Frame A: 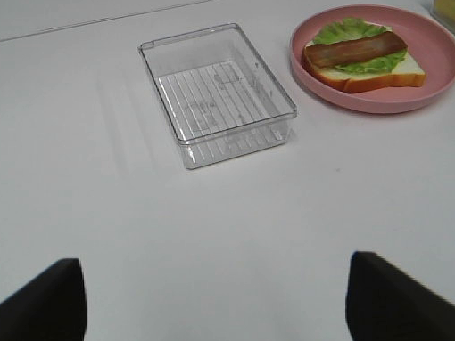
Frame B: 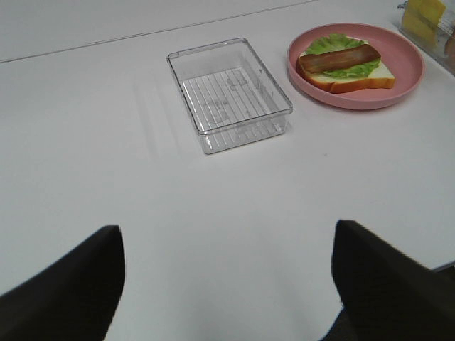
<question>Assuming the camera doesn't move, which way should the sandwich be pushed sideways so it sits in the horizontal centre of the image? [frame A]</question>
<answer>left</answer>
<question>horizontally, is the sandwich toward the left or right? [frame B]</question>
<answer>right</answer>
